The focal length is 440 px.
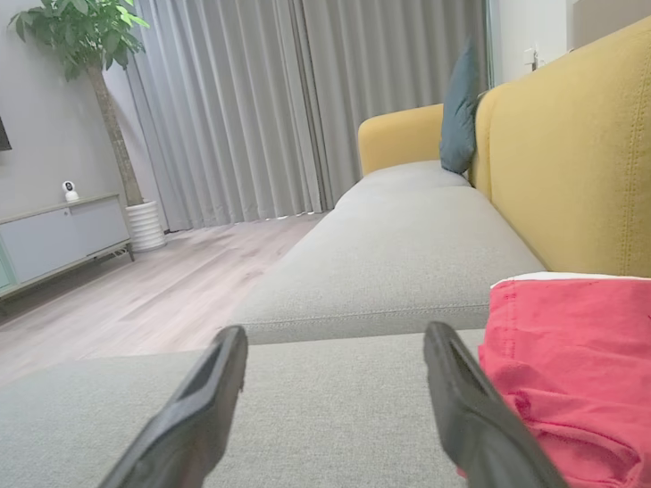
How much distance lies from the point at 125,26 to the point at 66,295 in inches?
78.74

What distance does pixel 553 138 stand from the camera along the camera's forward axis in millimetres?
749

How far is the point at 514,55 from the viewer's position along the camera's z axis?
259.2 cm

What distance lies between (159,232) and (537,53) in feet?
9.544

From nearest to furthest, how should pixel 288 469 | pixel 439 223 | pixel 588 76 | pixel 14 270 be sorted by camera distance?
pixel 288 469
pixel 588 76
pixel 439 223
pixel 14 270

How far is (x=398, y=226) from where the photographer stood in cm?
104.9

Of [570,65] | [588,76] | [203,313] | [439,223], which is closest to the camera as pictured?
[588,76]

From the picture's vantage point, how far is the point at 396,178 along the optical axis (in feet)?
6.879

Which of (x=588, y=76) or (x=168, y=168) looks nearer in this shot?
(x=588, y=76)

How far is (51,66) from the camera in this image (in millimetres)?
3195

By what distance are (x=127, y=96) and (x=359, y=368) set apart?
423.6 cm

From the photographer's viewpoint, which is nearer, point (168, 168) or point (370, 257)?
point (370, 257)

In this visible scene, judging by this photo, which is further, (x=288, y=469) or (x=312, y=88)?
(x=312, y=88)

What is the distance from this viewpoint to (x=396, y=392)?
350 millimetres

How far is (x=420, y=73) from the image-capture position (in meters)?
3.631

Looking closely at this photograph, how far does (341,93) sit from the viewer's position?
12.376 ft

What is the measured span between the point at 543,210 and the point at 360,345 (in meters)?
0.533

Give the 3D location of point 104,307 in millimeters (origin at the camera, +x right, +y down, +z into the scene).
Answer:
(-1109, 320, 2200)

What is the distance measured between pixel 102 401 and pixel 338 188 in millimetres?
3563

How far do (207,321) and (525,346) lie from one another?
1.600 metres

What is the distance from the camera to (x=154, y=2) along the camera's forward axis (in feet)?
12.727

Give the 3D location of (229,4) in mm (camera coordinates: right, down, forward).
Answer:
(-768, -1898, 3781)

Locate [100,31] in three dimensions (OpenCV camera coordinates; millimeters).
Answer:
(-1552, -1458, 3233)
